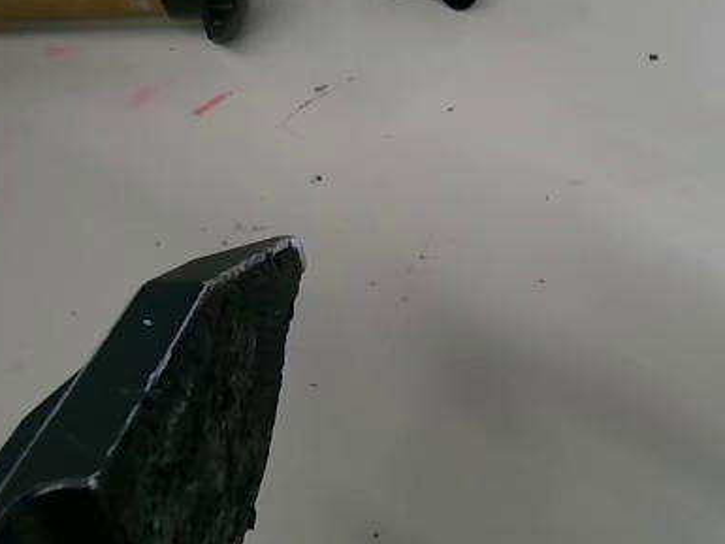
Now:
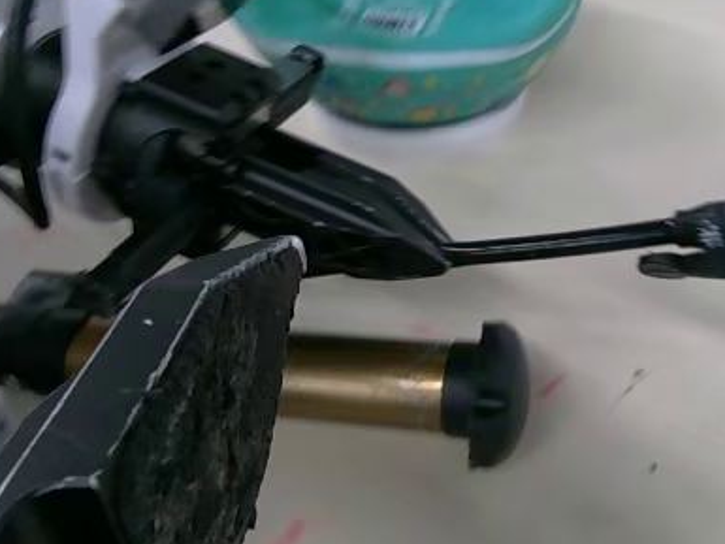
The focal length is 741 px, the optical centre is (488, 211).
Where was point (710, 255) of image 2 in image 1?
moved
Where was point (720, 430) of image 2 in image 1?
[355, 174]
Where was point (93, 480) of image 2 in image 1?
on the gripper
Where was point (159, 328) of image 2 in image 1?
on the gripper
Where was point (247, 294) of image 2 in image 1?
on the gripper
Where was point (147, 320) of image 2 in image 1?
on the gripper
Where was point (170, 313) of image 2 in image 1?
on the gripper
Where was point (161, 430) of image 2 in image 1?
on the gripper
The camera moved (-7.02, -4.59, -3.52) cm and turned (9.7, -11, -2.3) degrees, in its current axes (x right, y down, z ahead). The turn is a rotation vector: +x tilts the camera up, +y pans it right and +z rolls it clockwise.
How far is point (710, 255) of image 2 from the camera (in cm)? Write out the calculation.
Same point in image 1: it moved, so can't triangulate
Depth by eye ≈ 20.1 cm
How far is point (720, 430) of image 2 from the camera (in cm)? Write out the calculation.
Same point in image 1: (355, 174)
Lens distortion: small
Corrected for the turn = (355, 174) rotated by (-9.7, 11, 2.3) degrees = (498, 297)
Parallax in x = 498 − 720 = -222 px
Pixels from centre = 498 − 488 = 10 px
Depth = (focal length × move right − pixels from centre × move ahead) / parallax = (741 × (-7.02) − 10 × (-3.52)) / (-222) = (-5201.82 − (-35.2)) / (-222) = -5166.62 / (-222) = 23.3 cm
